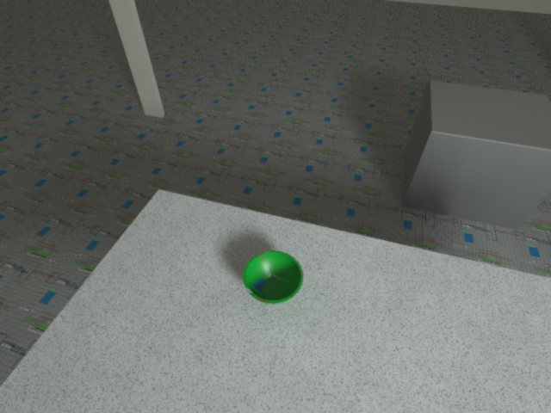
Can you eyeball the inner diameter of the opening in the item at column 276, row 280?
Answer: 3.6in
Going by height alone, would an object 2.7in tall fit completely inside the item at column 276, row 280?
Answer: nope
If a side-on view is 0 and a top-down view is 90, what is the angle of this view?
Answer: 46°
